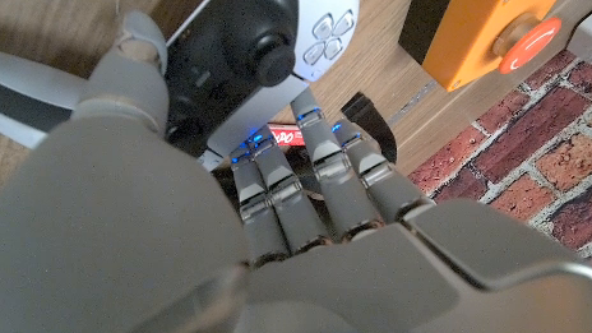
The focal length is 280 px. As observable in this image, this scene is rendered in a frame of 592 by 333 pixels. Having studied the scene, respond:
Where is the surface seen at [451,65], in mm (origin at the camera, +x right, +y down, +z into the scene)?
(116, -69, 224)

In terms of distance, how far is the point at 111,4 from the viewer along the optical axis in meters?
0.130

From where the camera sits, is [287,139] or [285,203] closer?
[285,203]

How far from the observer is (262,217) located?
11.6 centimetres

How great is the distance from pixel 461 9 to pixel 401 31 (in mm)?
59

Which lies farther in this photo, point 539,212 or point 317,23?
point 539,212

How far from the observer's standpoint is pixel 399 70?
0.301 meters

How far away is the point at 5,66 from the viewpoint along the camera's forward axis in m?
0.101

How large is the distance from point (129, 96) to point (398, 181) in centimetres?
9.0

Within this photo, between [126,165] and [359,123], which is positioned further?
[359,123]

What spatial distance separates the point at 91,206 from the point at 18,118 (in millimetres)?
94

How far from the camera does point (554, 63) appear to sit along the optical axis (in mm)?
532

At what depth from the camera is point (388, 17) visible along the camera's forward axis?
0.771 feet

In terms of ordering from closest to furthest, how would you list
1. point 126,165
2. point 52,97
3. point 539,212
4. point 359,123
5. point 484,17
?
point 126,165, point 52,97, point 484,17, point 359,123, point 539,212

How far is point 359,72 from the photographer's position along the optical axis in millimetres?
268

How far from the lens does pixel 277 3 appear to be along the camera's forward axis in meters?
0.098

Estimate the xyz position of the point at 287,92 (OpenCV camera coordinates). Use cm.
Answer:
(-0.4, -3.0, 12.8)

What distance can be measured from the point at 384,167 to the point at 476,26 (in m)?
0.146

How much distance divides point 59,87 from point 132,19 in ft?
0.132

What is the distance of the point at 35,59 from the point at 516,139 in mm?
667

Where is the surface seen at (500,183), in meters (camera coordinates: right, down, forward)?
(0.374, 0.029, 0.544)

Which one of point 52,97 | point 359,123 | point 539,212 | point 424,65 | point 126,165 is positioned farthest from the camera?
point 539,212

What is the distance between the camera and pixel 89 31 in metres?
0.132
